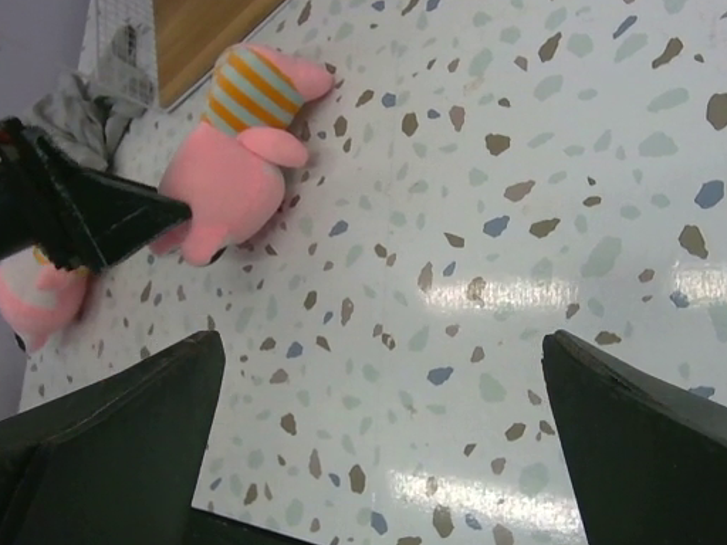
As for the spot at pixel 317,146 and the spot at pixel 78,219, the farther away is the spot at pixel 317,146.
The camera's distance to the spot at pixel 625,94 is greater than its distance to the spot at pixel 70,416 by 229 mm.
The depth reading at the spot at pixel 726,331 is 265 mm.
